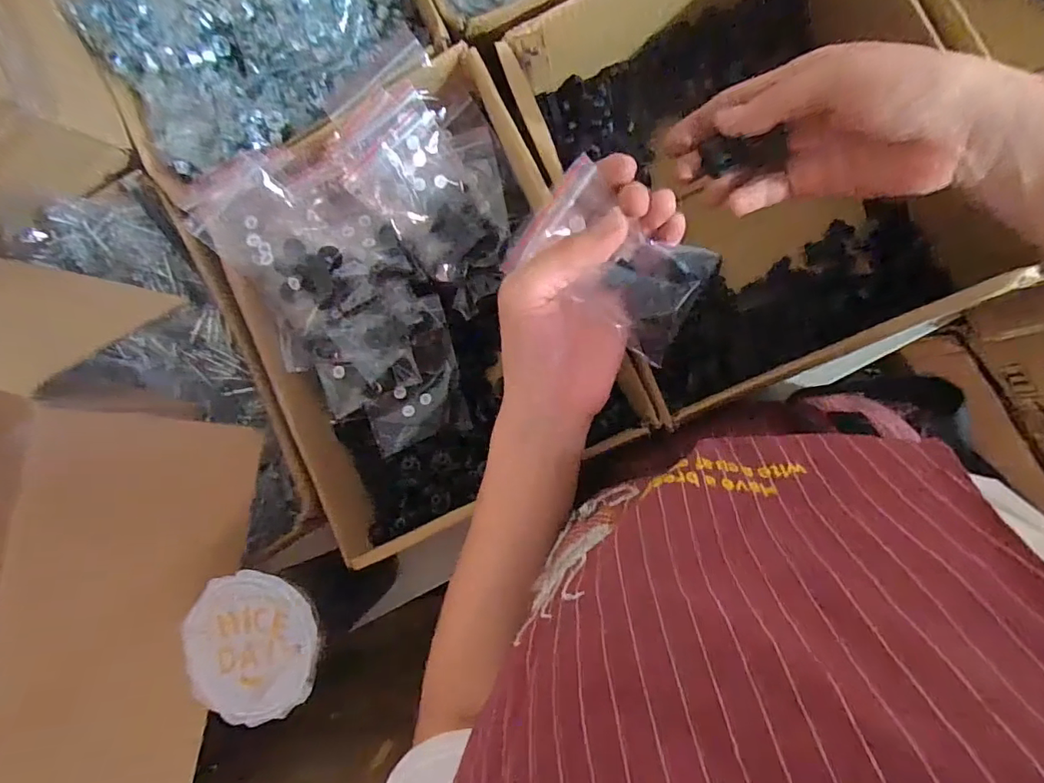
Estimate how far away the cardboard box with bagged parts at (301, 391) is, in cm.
41.0
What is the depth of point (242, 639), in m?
0.321
